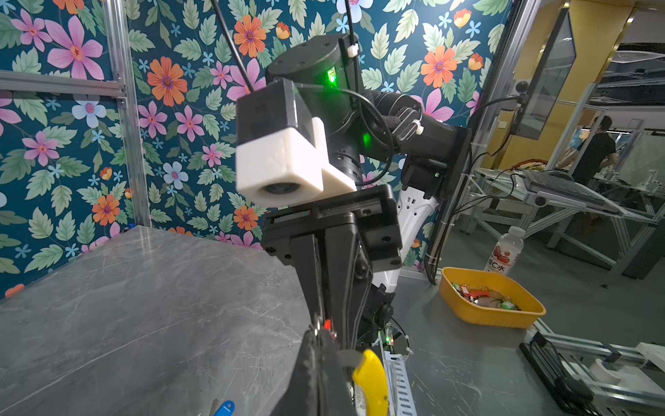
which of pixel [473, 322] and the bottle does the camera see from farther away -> The bottle is farther.
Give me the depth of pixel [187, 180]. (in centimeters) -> Its depth is about 79.0 cm.
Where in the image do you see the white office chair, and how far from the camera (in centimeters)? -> I can't see the white office chair here.
